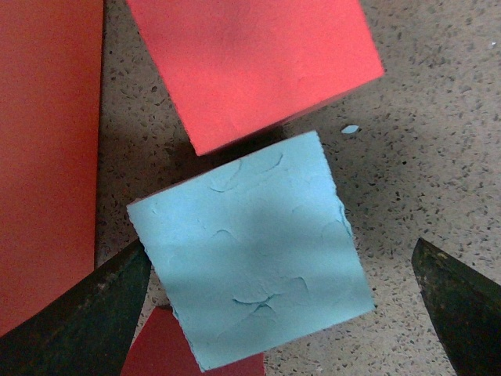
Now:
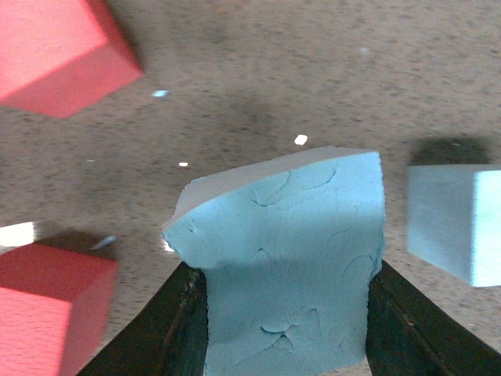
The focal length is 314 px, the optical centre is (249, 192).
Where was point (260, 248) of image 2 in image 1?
moved
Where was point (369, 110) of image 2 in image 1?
out of view
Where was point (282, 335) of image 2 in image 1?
moved
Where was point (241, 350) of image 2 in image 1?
moved
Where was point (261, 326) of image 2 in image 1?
moved
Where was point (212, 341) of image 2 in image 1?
moved
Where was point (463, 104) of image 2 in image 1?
out of view
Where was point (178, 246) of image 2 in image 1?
moved
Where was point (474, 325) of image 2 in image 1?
out of view
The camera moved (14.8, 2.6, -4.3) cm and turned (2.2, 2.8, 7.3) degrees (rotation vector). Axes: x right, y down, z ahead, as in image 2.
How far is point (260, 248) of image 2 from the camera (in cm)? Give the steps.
Same point in image 1: it moved, so can't triangulate
Depth: about 8.0 cm
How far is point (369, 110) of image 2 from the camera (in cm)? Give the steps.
Same point in image 1: out of view, so can't triangulate
Depth: about 20.8 cm
